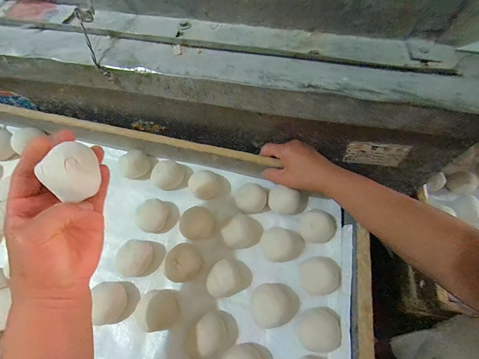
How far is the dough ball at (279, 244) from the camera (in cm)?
38.0
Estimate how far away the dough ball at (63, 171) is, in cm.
22.5
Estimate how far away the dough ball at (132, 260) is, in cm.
37.4
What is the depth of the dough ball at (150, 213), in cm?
40.7
